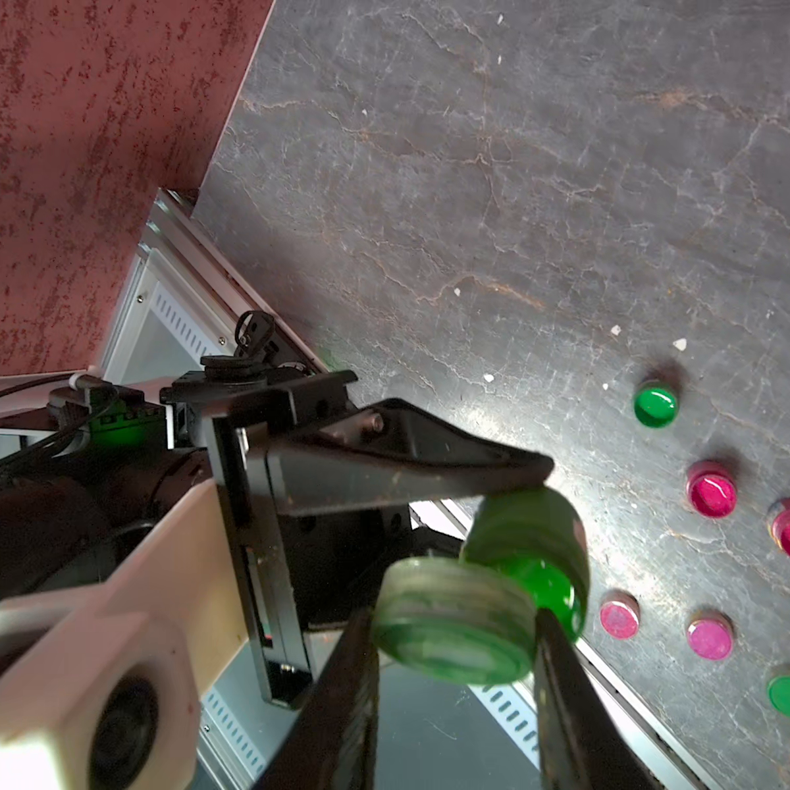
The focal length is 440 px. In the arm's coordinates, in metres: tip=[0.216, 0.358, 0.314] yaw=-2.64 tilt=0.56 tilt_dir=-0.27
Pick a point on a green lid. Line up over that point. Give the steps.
Green lid: at (453, 618)
Spot straight below the gripper: (459, 639)
Error right in the image ~ 0.004 m
Error up in the image ~ 0.012 m
Image right, in the arm's axes = (cos(yaw), sin(yaw)) = (cos(-2.64), sin(-2.64)) = (-0.877, -0.481)
Image up, in the arm's axes = (-sin(yaw), cos(yaw)) = (0.481, -0.877)
Move = error right * image right + error up * image up = 0.004 * (-0.877, -0.481) + 0.012 * (0.481, -0.877) = (0.002, -0.012) m
Target = tip + move = (0.216, 0.358) + (0.002, -0.012) = (0.218, 0.346) m
Length of the move = sqrt(0.002**2 + (-0.012)**2) = 0.012 m
Lined up before the move (within 0.02 m)? 0.012 < 0.02, so yes
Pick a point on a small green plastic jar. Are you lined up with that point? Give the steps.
Small green plastic jar: at (524, 538)
Spot straight below the gripper: (459, 639)
Error right in the image ~ 0.008 m
Error up in the image ~ 0.015 m
Image right, in the arm's axes = (cos(yaw), sin(yaw)) = (cos(-2.64), sin(-2.64)) = (-0.877, -0.481)
Image up, in the arm's axes = (-sin(yaw), cos(yaw)) = (0.481, -0.877)
Move = error right * image right + error up * image up = 0.008 * (-0.877, -0.481) + 0.015 * (0.481, -0.877) = (0.000, -0.017) m
Target = tip + move = (0.216, 0.358) + (0.000, -0.017) = (0.216, 0.341) m
Length of the move = sqrt(0.000**2 + (-0.017)**2) = 0.017 m
Lined up (within 0.02 m)? 0.017 < 0.02, so yes
